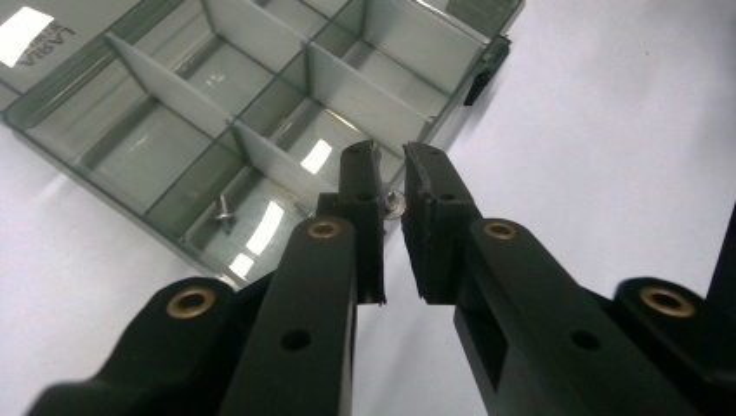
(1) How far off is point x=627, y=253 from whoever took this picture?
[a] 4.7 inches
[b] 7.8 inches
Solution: [b] 7.8 inches
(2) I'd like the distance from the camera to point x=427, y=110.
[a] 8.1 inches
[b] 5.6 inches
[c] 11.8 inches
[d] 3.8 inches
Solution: [a] 8.1 inches
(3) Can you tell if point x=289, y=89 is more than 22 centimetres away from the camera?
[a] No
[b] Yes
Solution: [a] No
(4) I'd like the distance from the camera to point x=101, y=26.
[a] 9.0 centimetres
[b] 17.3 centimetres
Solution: [b] 17.3 centimetres
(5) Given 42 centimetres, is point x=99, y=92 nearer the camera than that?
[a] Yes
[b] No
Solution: [a] Yes
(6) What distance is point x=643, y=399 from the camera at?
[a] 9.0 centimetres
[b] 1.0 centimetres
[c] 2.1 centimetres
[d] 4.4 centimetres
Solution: [d] 4.4 centimetres
